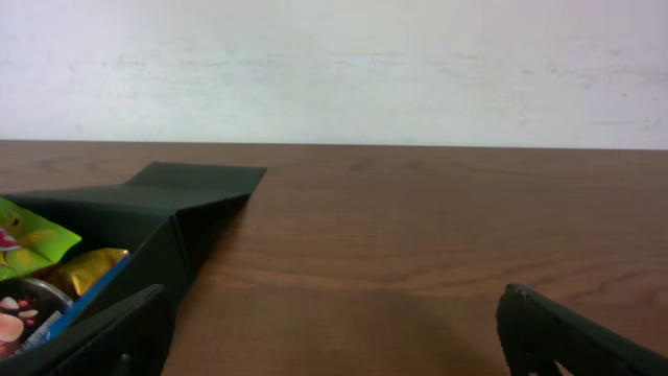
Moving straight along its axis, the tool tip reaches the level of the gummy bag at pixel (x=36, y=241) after 149 millimeters.
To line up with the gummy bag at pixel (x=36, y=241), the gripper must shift left.
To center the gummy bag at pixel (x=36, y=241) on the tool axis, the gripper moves 234 millimeters left and 79 millimeters down.
